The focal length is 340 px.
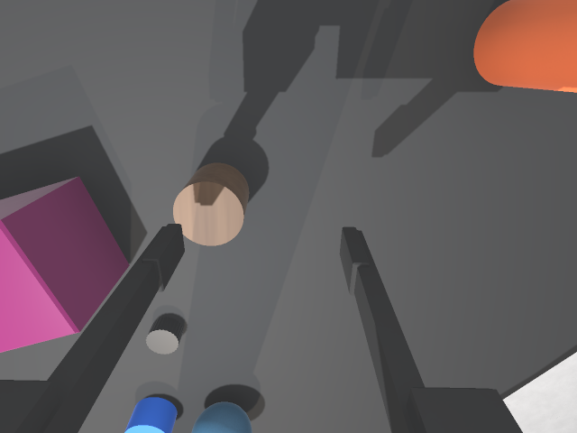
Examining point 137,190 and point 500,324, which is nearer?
point 137,190

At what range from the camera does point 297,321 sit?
22.6 centimetres

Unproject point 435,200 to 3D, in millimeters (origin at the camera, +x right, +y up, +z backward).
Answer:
(84, 9, -193)

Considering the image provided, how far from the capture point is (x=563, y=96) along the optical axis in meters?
0.172

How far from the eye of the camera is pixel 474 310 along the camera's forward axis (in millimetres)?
227

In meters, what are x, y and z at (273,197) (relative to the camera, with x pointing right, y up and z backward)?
(-0.008, 0.011, -0.190)

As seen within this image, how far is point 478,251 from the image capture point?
20.8cm

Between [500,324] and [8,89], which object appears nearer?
[8,89]

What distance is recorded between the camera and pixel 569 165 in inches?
7.36

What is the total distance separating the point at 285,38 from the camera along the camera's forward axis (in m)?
0.158

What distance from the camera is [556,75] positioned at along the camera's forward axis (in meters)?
0.120

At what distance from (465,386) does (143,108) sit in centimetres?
29.0

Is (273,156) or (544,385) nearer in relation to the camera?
(273,156)

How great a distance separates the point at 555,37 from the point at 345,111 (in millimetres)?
84

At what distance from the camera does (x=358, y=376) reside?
249mm

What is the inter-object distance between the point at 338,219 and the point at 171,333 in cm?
12.6

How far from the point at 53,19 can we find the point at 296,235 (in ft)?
0.513
